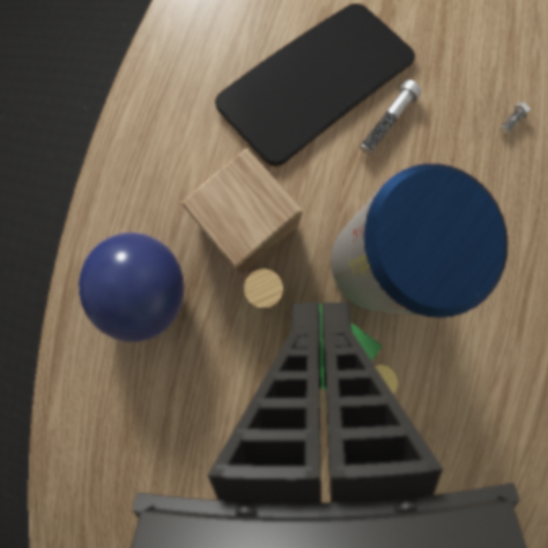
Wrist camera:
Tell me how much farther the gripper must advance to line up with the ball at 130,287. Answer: Approximately 54 mm.
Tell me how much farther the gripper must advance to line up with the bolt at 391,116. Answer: Approximately 177 mm.
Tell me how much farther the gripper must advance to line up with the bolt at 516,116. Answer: Approximately 194 mm.
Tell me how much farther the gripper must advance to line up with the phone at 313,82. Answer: Approximately 191 mm.
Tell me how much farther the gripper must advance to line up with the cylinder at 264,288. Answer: Approximately 75 mm.
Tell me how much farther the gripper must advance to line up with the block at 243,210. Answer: Approximately 95 mm.
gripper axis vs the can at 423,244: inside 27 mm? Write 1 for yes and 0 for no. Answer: 0
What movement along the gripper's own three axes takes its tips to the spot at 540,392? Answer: 174 mm to the right, 139 mm down and 80 mm forward from the fingertips.
